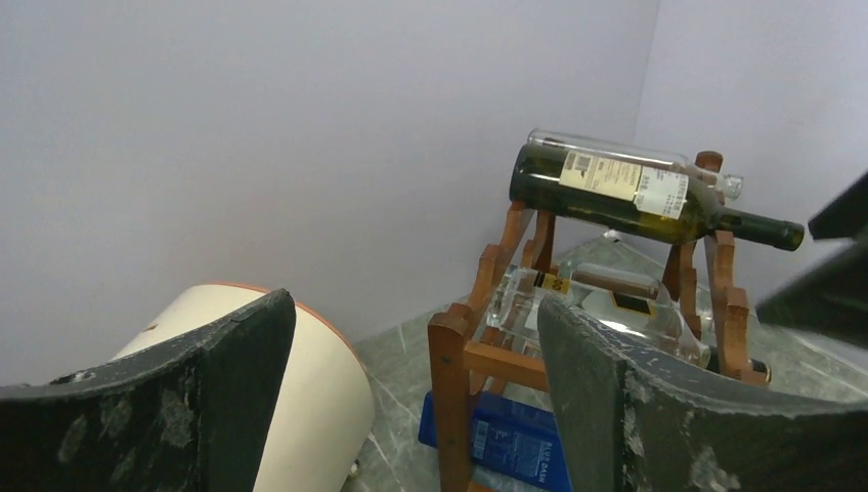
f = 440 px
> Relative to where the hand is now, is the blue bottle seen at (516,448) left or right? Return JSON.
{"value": "right"}
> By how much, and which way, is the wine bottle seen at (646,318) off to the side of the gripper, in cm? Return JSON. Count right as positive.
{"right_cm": 22.2}
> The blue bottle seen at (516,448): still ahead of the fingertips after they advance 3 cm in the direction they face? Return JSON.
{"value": true}
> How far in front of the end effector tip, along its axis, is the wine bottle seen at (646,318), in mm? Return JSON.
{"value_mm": 149}
